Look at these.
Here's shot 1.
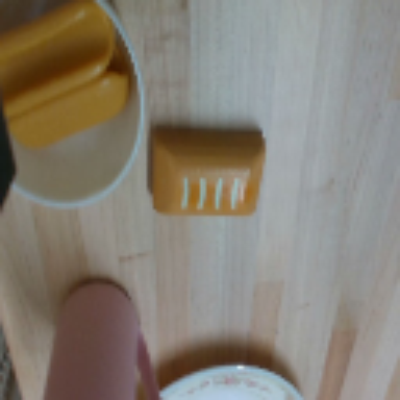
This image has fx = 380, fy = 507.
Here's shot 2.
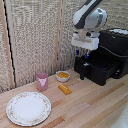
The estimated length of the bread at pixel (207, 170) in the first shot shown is 89 mm.
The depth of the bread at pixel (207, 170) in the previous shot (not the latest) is 310 mm.
